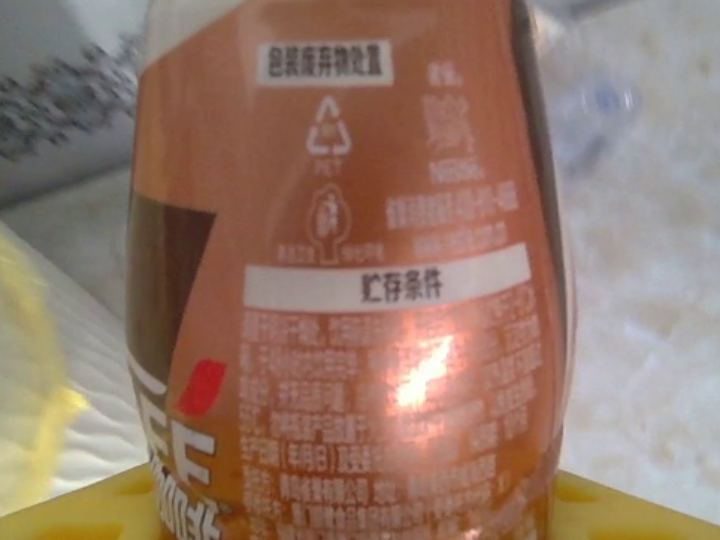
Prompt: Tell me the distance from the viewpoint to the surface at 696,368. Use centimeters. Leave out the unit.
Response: 36.9

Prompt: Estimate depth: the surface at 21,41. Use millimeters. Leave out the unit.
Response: 351

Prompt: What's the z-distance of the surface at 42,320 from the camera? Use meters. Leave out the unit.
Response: 0.223

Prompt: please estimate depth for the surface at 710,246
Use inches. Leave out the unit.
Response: 15.7

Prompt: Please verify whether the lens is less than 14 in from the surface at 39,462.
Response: Yes.

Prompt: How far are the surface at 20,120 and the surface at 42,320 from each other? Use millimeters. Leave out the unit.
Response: 245

